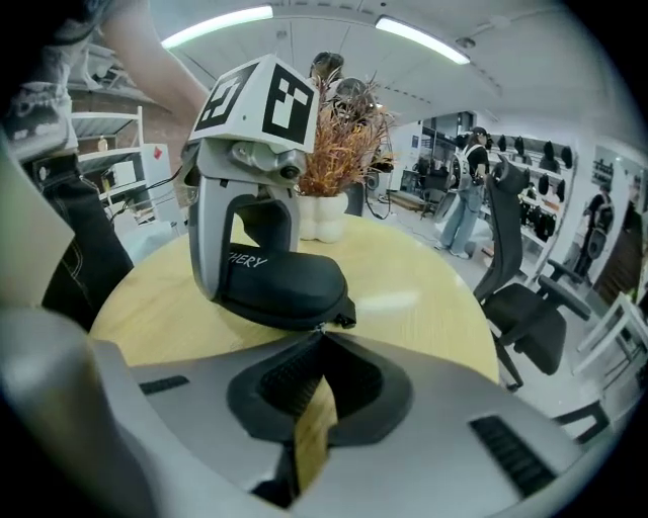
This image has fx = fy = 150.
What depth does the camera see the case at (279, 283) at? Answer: about 116 mm
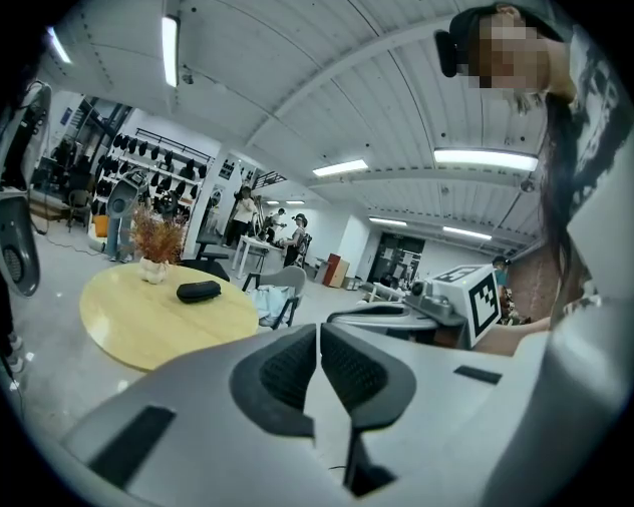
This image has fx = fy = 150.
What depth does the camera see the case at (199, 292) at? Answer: about 413 mm
